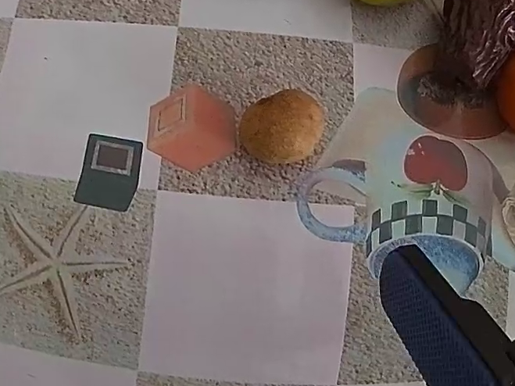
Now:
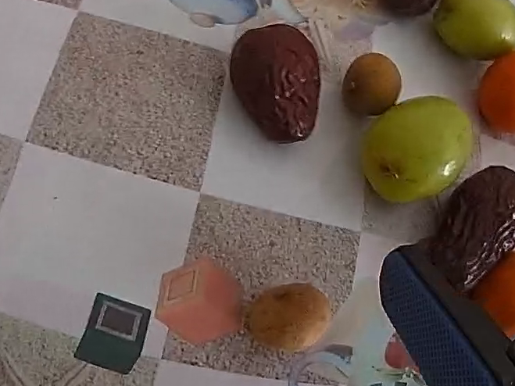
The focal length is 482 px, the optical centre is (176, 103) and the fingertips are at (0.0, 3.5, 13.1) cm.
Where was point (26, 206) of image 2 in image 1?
[20, 72]
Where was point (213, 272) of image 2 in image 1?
[201, 98]
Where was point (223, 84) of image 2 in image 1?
out of view
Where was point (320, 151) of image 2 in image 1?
out of view
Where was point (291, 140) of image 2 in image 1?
out of view
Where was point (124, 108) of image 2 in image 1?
out of view
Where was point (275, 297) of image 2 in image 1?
[258, 104]
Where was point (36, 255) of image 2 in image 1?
[32, 111]
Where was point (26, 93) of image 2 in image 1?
out of view
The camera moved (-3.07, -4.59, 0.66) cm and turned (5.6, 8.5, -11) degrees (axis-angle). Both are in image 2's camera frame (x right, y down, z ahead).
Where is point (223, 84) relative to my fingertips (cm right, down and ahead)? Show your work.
In image 1: out of view, so can't triangulate
Depth by eye: about 19.5 cm
Right of the camera = (x - centre x) * depth / focal length = (223 - 176) * 19.5 / 482 = 1.9 cm
Down from the camera = (y - centre y) * depth / focal length = (84 - 103) * 19.5 / 482 = -0.8 cm
Offset = (right, down, depth) - fingertips = (1.9, -0.8, 19.5) - (0.0, 3.5, 13.1) = (1.9, -4.3, 6.4) cm
Would closing now pinch that exact spot? no
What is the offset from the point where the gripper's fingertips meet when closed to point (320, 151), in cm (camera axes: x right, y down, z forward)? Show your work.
In image 1: out of view, so can't triangulate
Depth by eye: about 18.8 cm
Right of the camera: about 5.8 cm
Down from the camera: about 1.9 cm
Offset = (right, down, depth) - fingertips = (5.8, 1.9, 18.8) - (0.0, 3.5, 13.1) = (5.8, -1.6, 5.7) cm
Would closing now pinch that exact spot? no
